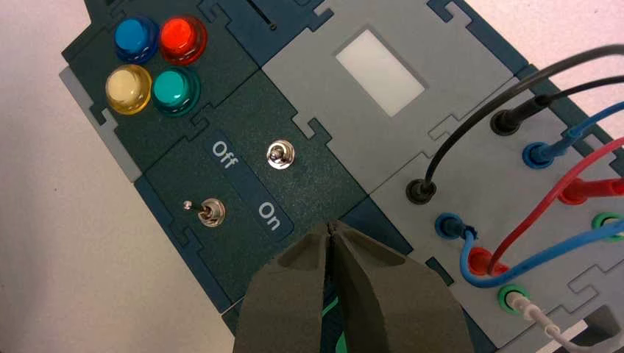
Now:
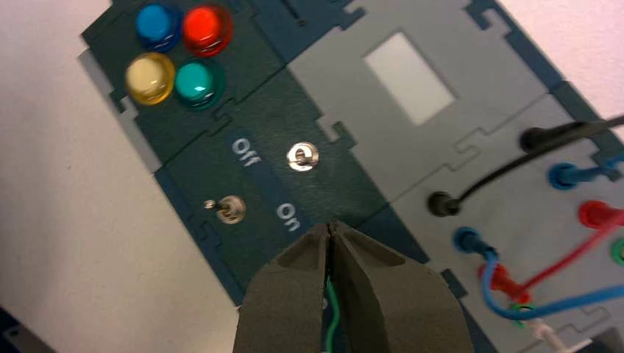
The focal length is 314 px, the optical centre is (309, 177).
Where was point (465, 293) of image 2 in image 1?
[452, 281]
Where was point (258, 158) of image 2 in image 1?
[236, 159]
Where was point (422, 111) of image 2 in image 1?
[394, 102]
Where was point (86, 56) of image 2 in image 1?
[66, 73]
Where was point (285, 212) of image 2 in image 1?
[265, 212]
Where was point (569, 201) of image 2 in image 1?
[546, 179]
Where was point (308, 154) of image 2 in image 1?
[286, 152]
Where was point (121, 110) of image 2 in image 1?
[101, 122]
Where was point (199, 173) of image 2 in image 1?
[179, 178]
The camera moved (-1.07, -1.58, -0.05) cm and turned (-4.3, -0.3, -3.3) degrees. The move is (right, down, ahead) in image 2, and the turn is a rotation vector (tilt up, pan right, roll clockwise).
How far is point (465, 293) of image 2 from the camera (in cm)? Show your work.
Same point in image 1: (452, 281)
Lens distortion: small
Without the rotation = (452, 281) rotated by (4.3, 0.3, 3.3) degrees = (445, 264)
Disparity in y = 264 - 293 = -29 px
Pixels from centre = 264 - 177 = 87 px
Depth = (focal length * move down - pixels from centre * move ahead) / disparity = (314 * (-1.58) - 87 * (-0.05)) / (-29) = (-496.12 - (-4.35)) / (-29) = -491.77 / (-29) = 17.0 cm
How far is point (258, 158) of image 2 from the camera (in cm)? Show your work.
Same point in image 1: (236, 159)
Lens distortion: small
Without the rotation = (236, 159) rotated by (4.3, 0.3, 3.3) degrees = (239, 131)
Disparity in y = 131 - 158 = -27 px
Pixels from centre = 131 - 177 = -46 px
Depth = (focal length * move down - pixels from centre * move ahead) / disparity = (314 * (-1.58) - (-46) * (-0.05)) / (-27) = (-496.12 - 2.3) / (-27) = -498.42 / (-27) = 18.5 cm
